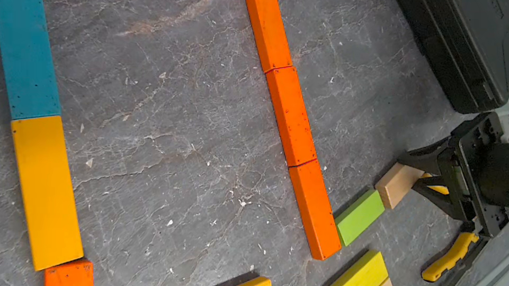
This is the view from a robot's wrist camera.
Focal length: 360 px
The z-distance from the camera to the yellow block at (44, 175) is 22.8 centimeters.
Measured from the camera, the closer of the orange block at (65, 279) and the black case at (472, 27) is the orange block.
At its longest, the yellow block at (44, 175) measures roughly 8.9 centimeters.
